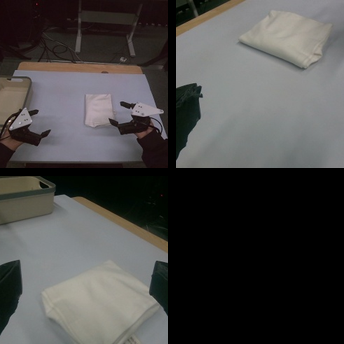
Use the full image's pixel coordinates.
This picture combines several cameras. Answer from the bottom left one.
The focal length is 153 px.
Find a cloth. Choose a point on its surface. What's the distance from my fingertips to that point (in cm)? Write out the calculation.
Where the fingertips would meet: at (82, 268), depth ≈ 11.2 cm
Cloth: at (104, 303), depth ≈ 24.1 cm
Ahead = object depth - fingertip depth = 24.1 - 11.2 = 12.9 cm
Right of the fingertips ≈ 4.5 cm
Down from the fingertips ≈ 6.3 cm
Total distance = √(ahead² + right² + down²) = √(12.9² + 4.5² + 6.3²) = 15.0 cm
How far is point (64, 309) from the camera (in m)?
0.23
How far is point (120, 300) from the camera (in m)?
0.24
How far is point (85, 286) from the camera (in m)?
0.27
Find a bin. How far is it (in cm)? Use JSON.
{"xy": [8, 198], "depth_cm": 40.2}
